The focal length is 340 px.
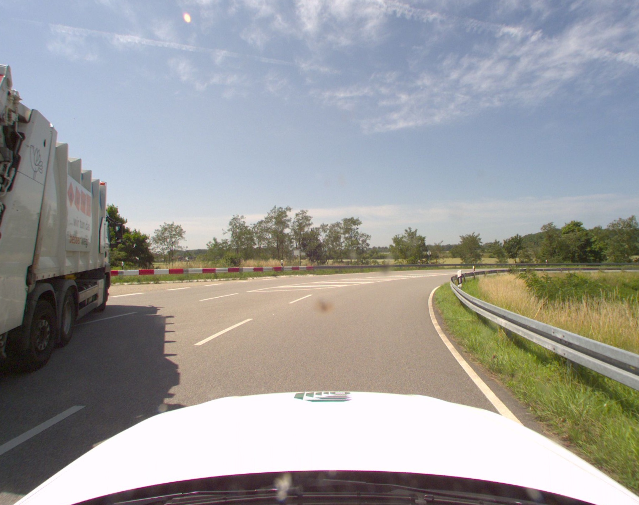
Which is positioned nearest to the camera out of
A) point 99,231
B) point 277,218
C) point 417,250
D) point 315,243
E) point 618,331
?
point 618,331

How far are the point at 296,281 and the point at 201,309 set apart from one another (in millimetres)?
13265

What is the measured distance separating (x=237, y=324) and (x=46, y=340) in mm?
3816

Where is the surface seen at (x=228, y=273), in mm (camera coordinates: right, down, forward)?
(-7135, 1605, 26651)

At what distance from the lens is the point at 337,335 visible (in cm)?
714

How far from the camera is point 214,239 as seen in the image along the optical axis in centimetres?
3840

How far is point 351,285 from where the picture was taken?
21.3 m

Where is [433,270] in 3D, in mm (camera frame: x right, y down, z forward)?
(14473, 2322, 43922)

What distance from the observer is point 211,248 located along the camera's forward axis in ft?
128

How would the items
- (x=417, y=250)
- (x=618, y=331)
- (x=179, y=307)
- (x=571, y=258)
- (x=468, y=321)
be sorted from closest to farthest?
(x=618, y=331) → (x=468, y=321) → (x=179, y=307) → (x=417, y=250) → (x=571, y=258)

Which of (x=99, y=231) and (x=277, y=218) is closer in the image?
(x=99, y=231)

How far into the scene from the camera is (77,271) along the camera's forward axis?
6.36 m

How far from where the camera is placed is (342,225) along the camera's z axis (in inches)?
1726

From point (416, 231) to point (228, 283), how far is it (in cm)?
4366

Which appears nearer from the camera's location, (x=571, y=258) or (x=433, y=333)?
(x=433, y=333)

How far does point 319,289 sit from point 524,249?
6088 cm

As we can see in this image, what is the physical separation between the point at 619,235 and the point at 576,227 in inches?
466

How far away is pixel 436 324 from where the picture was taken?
860 centimetres

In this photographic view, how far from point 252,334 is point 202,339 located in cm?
104

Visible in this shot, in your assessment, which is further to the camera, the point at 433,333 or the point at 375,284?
the point at 375,284

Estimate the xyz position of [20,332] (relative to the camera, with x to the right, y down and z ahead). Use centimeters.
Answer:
(-365, 97, 415)

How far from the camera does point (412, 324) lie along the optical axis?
28.3ft

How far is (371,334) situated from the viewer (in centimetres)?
723
